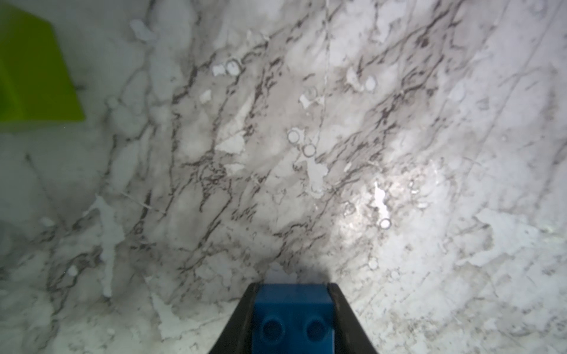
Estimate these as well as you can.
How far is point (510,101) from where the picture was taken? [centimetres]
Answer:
7.6 centimetres
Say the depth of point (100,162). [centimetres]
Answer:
7.6 centimetres
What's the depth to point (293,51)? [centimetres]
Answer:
7.0 centimetres
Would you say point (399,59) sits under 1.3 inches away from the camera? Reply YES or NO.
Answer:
NO
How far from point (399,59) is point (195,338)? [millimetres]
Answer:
142 millimetres
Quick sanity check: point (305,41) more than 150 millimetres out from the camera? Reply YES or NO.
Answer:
NO
